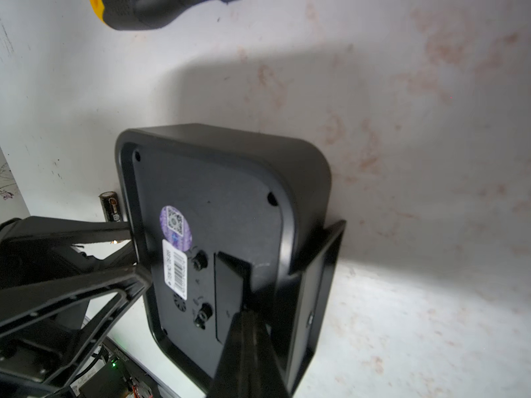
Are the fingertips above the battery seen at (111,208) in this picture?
No.

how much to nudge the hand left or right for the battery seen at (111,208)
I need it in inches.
It comes to 4.9 inches to the left.

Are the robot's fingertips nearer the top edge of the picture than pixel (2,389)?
Yes.

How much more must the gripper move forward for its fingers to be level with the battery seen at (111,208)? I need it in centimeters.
The battery seen at (111,208) is 11.7 centimeters ahead.

